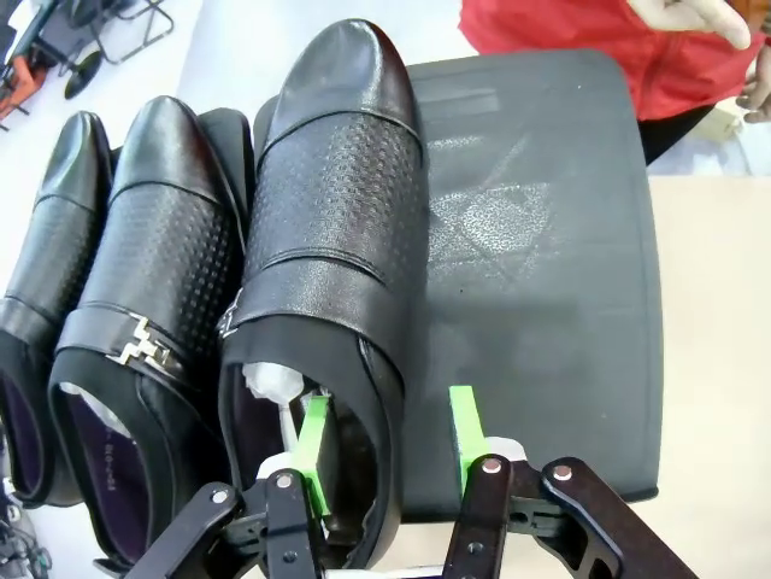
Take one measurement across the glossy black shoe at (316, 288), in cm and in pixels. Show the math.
Real size ~ 7.0 cm
Endpoints: (243, 281), (420, 300)
Size in the image = sqrt((420 - 243)**2 + (300 - 281)**2) = 178 px
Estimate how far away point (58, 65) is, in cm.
215.7
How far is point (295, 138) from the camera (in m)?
0.180
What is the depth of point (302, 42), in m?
1.582
